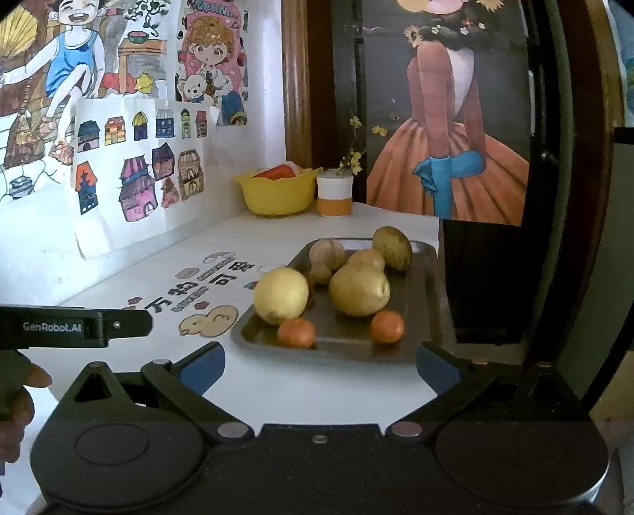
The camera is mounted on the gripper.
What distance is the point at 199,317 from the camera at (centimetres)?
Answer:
Estimated at 32 centimetres.
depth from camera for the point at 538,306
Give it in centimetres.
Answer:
Its depth is about 97 centimetres.
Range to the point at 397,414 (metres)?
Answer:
0.19 metres.
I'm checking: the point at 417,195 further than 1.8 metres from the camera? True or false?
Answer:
false
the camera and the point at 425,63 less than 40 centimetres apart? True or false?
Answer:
false
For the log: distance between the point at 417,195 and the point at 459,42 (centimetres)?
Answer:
It's about 60 centimetres.
